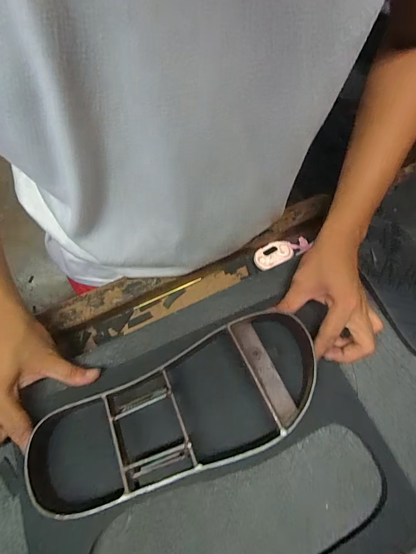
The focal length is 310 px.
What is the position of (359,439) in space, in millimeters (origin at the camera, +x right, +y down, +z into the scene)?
(156, 167, 318)

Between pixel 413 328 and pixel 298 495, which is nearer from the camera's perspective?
pixel 298 495

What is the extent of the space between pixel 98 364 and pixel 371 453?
303 millimetres

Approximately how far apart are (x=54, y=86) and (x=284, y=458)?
36.8 cm

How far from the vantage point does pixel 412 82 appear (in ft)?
1.085

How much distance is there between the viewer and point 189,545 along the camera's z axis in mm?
284

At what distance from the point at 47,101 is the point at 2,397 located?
26.1 centimetres

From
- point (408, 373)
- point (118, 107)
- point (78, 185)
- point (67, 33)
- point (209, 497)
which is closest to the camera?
point (67, 33)

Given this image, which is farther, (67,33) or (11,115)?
(11,115)

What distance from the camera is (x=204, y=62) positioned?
176 millimetres

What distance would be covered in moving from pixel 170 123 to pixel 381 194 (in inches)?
10.72

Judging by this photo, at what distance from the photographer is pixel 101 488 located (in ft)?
0.993

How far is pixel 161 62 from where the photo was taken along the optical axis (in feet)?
0.562

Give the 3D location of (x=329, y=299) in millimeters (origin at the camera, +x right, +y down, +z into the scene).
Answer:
(132, 24, 336)

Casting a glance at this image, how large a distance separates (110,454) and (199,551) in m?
0.120

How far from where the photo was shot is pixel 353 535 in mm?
287

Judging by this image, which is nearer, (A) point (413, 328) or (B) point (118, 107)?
(B) point (118, 107)

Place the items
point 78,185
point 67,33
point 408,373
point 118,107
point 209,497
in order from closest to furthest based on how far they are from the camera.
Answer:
1. point 67,33
2. point 118,107
3. point 78,185
4. point 209,497
5. point 408,373

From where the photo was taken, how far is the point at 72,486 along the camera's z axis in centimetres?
29.8

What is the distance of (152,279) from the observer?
42.5cm

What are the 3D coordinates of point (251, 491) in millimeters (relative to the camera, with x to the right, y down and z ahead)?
(43, 212, 306)

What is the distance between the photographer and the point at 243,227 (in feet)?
1.182

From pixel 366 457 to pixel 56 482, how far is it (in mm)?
305
